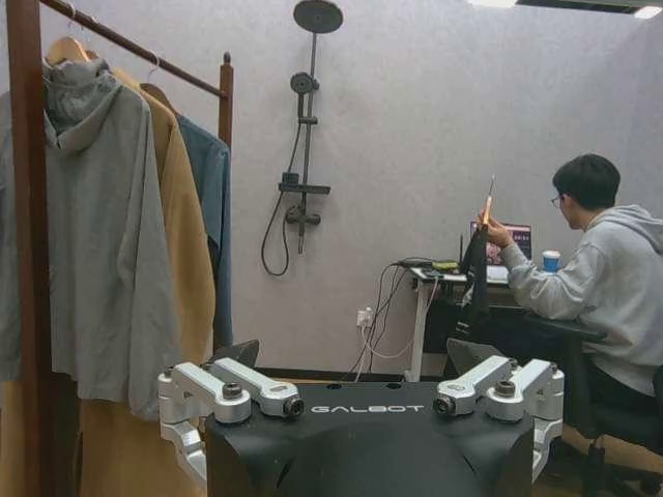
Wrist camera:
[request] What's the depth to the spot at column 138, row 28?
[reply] Approx. 2160 millimeters.
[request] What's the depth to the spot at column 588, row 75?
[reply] Approx. 2273 millimeters.
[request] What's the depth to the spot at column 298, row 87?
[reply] Approx. 2054 millimeters.
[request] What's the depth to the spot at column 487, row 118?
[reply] Approx. 2287 millimeters.
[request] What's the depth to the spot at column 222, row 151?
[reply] Approx. 1155 millimeters.
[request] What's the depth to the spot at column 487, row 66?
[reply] Approx. 2251 millimeters.
